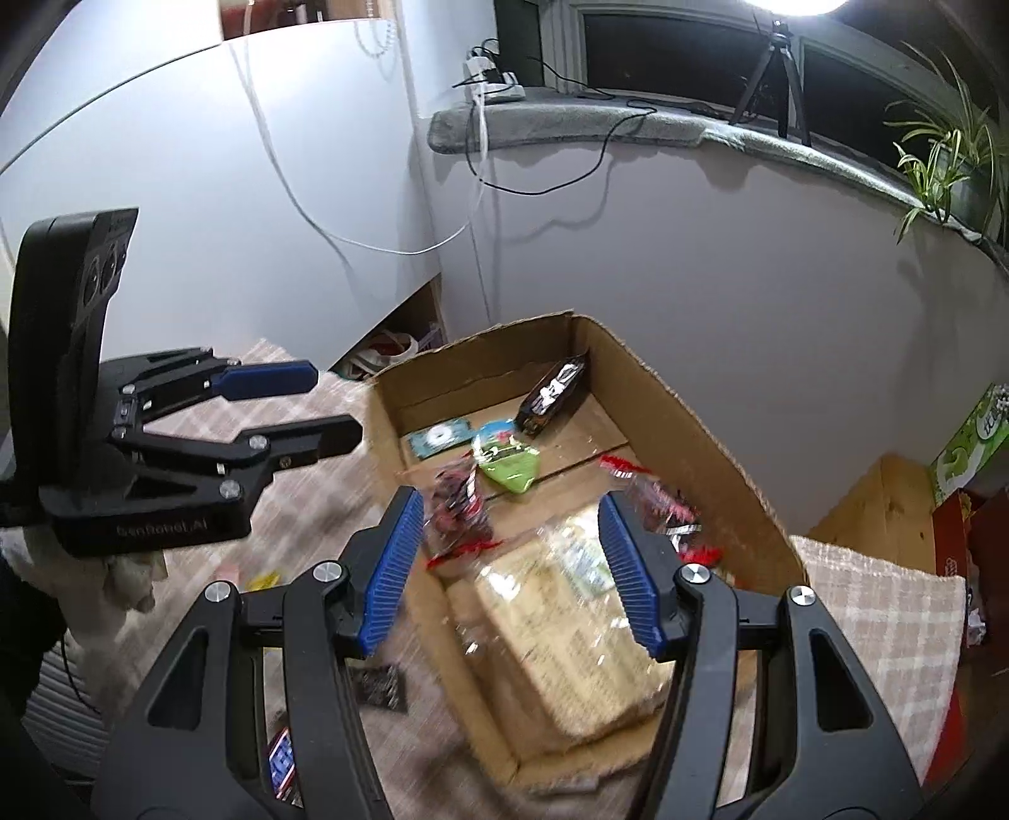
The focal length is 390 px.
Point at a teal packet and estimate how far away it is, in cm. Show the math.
Pixel: (439, 436)
Endpoints: (410, 448), (470, 427)
Apparent span = sqrt((470 - 410)^2 + (448 - 427)^2) = 64 px
True span: about 4.7 cm
Distance = focal length * true span / apparent span = 390 * 4.7 / 64 = 28.6 cm
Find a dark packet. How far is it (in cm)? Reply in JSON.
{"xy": [377, 687], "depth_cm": 16.1}
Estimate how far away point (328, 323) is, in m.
0.54
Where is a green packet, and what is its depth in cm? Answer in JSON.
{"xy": [507, 462], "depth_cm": 24.0}
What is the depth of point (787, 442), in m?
0.59
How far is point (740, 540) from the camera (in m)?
0.18
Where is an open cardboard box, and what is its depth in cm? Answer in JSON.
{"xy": [713, 443], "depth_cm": 19.3}
